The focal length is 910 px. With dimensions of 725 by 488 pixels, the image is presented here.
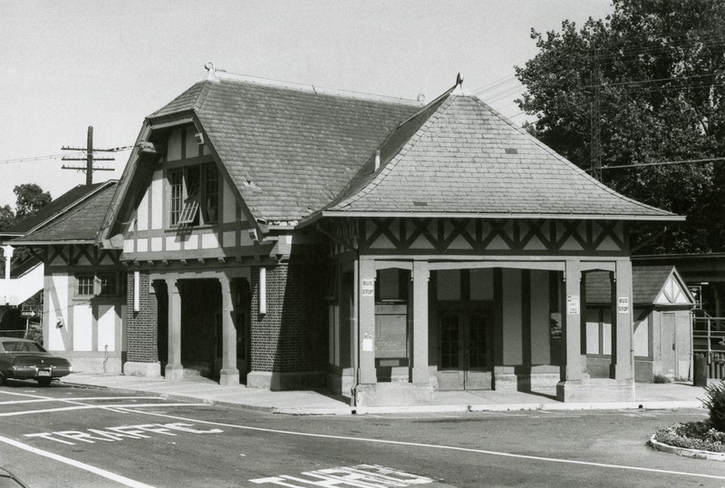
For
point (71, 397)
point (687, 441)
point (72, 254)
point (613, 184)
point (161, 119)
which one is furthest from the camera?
point (613, 184)

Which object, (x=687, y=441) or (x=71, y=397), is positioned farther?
(x=71, y=397)

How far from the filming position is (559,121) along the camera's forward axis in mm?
42875

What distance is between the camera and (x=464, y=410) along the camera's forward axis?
19891mm

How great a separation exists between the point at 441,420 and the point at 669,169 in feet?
79.1

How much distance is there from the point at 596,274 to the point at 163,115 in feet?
46.2

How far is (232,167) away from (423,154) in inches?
214

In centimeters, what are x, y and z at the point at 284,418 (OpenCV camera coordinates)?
(-160, 357, 1859)

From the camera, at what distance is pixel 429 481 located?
11.1 metres

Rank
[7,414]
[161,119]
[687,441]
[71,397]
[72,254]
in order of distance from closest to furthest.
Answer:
[687,441] < [7,414] < [71,397] < [161,119] < [72,254]

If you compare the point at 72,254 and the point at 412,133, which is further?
the point at 72,254

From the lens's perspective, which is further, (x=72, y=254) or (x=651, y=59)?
(x=651, y=59)

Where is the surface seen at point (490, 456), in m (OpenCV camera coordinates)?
(1.86, 3.07, 13.16)

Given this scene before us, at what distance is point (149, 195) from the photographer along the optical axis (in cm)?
2831

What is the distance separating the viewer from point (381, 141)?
95.9 feet

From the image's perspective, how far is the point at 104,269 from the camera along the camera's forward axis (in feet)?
102

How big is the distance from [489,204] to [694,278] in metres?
19.5

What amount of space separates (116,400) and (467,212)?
945 cm

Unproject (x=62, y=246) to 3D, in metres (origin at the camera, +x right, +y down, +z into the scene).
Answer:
(-10.39, 0.08, 31.53)

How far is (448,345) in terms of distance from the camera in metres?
23.4

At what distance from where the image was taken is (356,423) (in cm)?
1767

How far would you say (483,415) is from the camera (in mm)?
19062

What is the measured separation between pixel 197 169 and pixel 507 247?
10.3 metres
